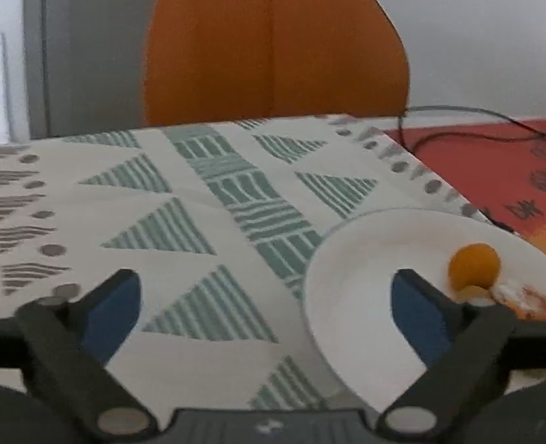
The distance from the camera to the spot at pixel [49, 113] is 155 cm.
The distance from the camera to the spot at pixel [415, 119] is 64 cm.
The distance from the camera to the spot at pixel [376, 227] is 34 cm.
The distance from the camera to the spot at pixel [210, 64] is 70 cm.
